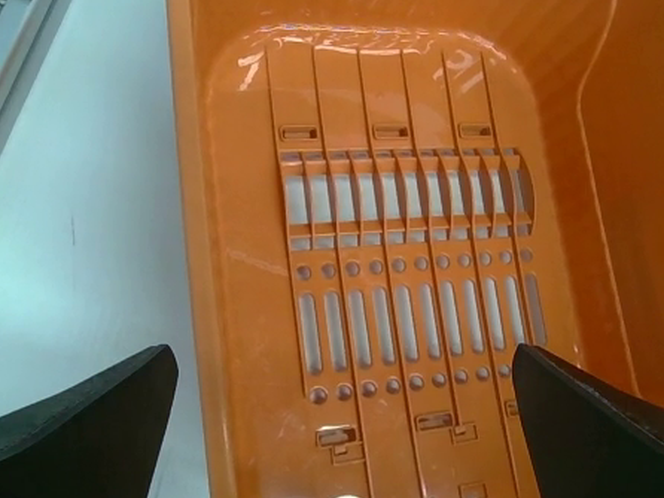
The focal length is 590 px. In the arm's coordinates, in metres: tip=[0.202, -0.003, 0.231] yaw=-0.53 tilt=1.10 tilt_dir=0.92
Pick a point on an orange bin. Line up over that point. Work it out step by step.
Orange bin: at (469, 139)
Going straight down, the gripper lands at: (265, 387)
Error right in the picture ≈ 0.138 m
Error up in the picture ≈ 0.175 m
Picture right, in the arm's axes = (cos(yaw), sin(yaw)) = (cos(-0.53), sin(-0.53)) = (0.863, -0.506)
Picture up, in the arm's axes = (-sin(yaw), cos(yaw)) = (0.506, 0.863)
Move = error right × picture right + error up × picture up = 0.138 × (0.863, -0.506) + 0.175 × (0.506, 0.863) = (0.208, 0.081) m
Goal = tip + move = (0.202, -0.003) + (0.208, 0.081) = (0.410, 0.078) m
Length of the move = √(0.208² + 0.081²) = 0.223 m
Lined up already (within 0.02 m)? 0.223 ≥ 0.02, so no
